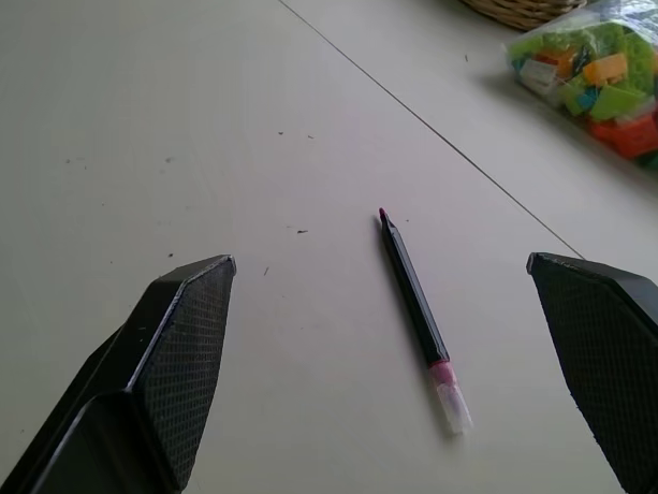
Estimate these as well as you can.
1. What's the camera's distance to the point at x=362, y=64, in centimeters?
40.3 cm.
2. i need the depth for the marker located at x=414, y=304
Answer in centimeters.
23.3 cm.
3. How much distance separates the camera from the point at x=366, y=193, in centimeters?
29.4 cm.
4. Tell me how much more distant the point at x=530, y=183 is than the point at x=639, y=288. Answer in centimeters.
28.0 cm.
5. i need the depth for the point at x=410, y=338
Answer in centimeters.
22.7 cm.
